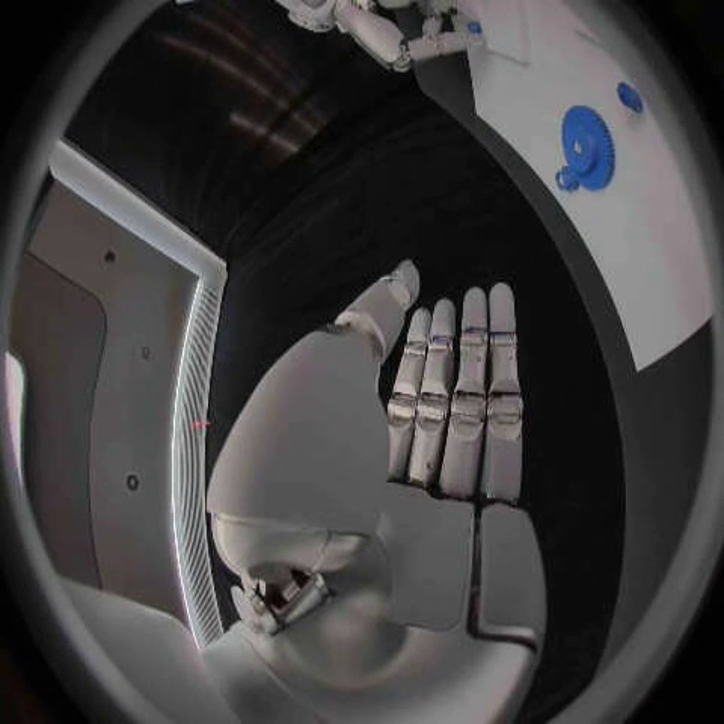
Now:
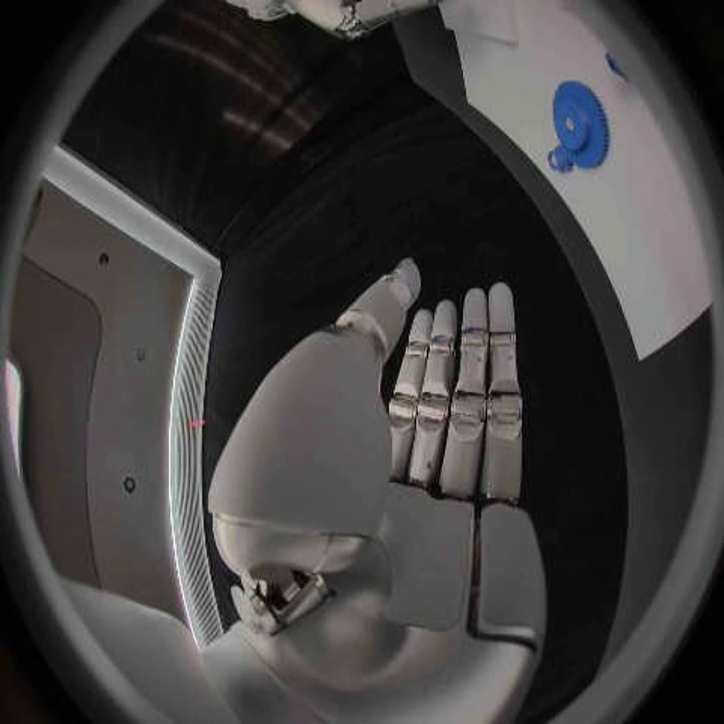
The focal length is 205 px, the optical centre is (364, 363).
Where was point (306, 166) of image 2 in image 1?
[312, 170]
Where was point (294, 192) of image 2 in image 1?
[300, 196]
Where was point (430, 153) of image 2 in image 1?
[435, 159]
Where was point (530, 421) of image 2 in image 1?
[530, 422]
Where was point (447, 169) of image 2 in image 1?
[451, 176]
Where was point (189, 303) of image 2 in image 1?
[193, 305]
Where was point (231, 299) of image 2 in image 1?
[236, 300]
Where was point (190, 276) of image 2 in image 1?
[196, 277]
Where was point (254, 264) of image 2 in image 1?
[259, 266]
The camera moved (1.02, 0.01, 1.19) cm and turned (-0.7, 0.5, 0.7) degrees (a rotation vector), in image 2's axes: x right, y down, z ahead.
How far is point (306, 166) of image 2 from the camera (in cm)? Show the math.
Match in image 1: (312, 170)
Lens distortion: too large to triangulate
Estimated depth ≈ 106.4 cm
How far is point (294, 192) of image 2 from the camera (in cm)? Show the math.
Match in image 1: (300, 196)
Lens distortion: too large to triangulate
Estimated depth ≈ 113.3 cm
